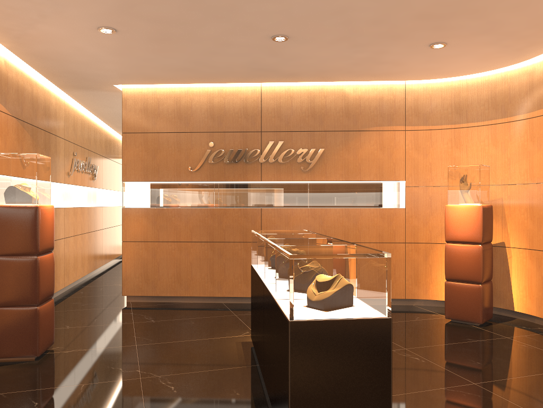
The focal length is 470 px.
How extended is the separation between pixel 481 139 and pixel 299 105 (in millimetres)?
2618

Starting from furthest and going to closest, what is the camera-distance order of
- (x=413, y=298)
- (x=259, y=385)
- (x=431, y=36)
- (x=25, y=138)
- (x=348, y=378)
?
(x=413, y=298) → (x=25, y=138) → (x=431, y=36) → (x=259, y=385) → (x=348, y=378)

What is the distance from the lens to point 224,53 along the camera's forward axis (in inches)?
222

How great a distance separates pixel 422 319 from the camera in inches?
243

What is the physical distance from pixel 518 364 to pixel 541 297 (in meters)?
1.74

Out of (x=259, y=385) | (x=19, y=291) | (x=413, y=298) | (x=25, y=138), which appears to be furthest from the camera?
(x=413, y=298)

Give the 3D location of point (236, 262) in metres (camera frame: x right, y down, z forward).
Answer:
(-0.53, 0.89, 7.12)

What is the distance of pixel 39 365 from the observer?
174 inches

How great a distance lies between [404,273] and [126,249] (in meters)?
4.22

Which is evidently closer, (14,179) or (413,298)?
(14,179)

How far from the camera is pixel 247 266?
23.3ft

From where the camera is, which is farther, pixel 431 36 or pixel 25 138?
pixel 25 138

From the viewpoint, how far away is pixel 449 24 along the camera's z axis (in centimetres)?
472

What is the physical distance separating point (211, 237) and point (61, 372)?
10.6ft

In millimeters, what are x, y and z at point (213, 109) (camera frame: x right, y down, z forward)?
(-882, -1437, 7140)

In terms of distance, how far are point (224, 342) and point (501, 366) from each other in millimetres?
2767

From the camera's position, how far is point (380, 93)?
6994 mm

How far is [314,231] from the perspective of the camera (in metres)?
7.05

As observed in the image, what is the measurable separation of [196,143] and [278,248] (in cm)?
438

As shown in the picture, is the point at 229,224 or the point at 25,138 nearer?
the point at 25,138

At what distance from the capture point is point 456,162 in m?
6.76

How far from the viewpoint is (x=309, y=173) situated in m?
7.06

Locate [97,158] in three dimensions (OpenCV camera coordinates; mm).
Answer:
(-3789, -1001, 10261)
